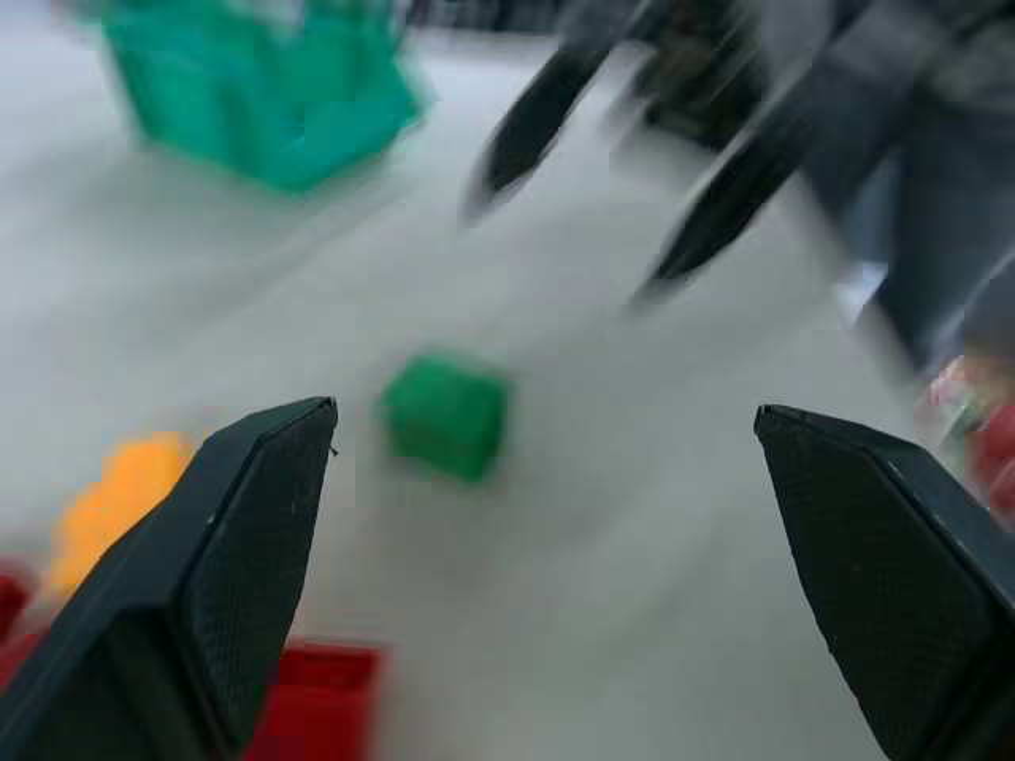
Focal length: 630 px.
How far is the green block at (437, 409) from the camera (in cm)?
23.3
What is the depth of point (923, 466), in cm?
7.2
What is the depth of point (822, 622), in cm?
8.2
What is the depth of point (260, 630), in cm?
7.1
